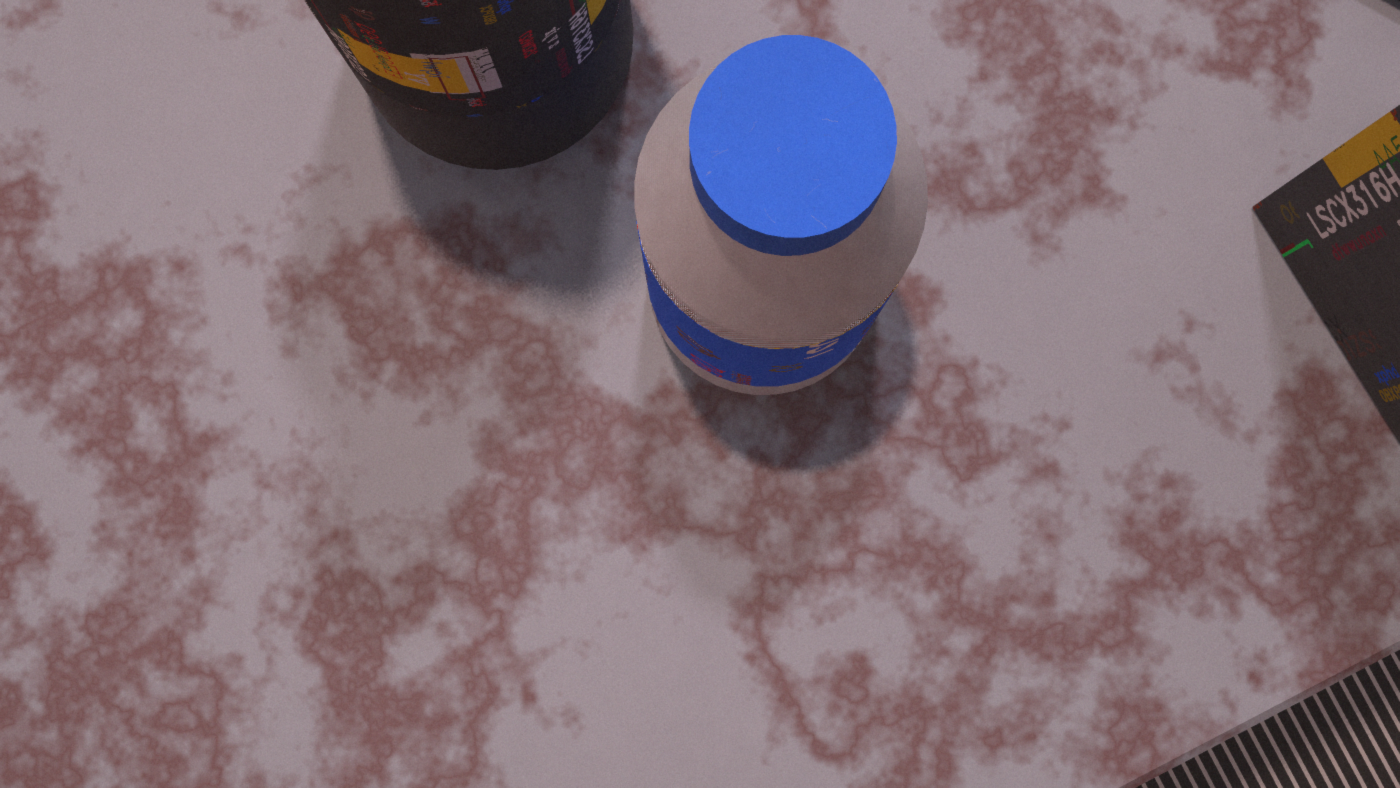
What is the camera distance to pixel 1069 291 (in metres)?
0.349

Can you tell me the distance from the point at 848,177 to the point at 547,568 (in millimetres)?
136

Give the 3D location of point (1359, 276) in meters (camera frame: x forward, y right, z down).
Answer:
(0.322, 0.129, -0.023)

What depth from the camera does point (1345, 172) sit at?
1.004 feet

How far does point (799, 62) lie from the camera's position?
23.8cm

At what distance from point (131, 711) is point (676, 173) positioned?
17.2 cm

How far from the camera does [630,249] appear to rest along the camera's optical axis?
1.150ft

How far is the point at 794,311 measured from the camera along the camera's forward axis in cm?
26.3

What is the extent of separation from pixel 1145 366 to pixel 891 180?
11.5 centimetres

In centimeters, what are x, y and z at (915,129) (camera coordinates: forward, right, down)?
(35.4, 4.6, -5.7)

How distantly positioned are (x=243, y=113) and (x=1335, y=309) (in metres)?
0.233

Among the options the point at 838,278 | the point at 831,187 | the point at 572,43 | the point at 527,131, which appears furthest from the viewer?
the point at 527,131

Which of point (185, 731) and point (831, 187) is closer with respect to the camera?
point (831, 187)

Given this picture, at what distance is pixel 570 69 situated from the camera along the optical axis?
30.9cm

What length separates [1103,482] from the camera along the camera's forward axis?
345 millimetres

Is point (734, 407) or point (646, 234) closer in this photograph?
point (646, 234)

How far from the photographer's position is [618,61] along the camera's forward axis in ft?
1.110
